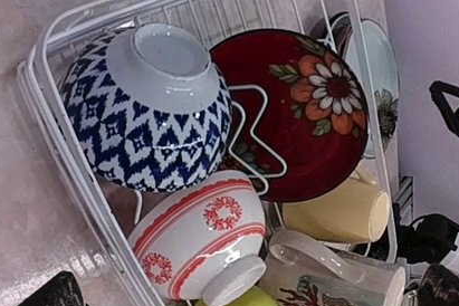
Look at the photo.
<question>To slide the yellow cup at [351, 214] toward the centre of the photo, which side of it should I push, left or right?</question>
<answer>Right</answer>
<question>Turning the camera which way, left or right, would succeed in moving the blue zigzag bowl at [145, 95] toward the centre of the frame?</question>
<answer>Left</answer>
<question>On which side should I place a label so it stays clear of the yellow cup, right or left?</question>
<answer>Left</answer>
